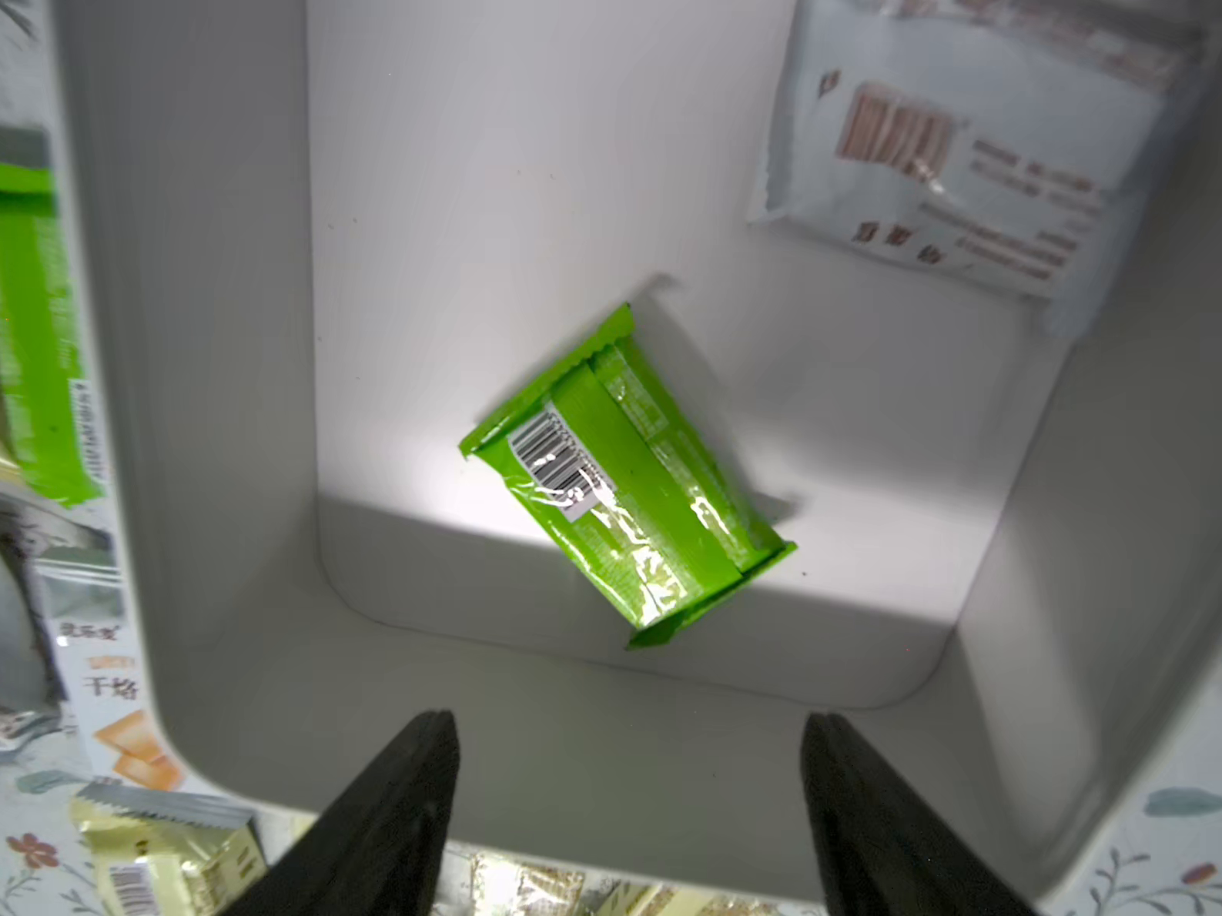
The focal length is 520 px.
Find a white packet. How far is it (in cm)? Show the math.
Location: (974, 145)
Endpoints: (790, 32), (1163, 179)
Apparent size = sqrt((1163 - 790)^2 + (179 - 32)^2) = 401 px
Physical size: about 7.9 cm
Distance from the camera = focal length * physical size / apparent size = 520 * 7.9 / 401 = 10.2 cm
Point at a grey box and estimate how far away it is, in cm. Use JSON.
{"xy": [223, 393], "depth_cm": 10.7}
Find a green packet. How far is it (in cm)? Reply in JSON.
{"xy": [627, 479], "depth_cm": 12.6}
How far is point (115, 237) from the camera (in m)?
0.08
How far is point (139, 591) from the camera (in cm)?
9.3
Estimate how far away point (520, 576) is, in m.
0.15
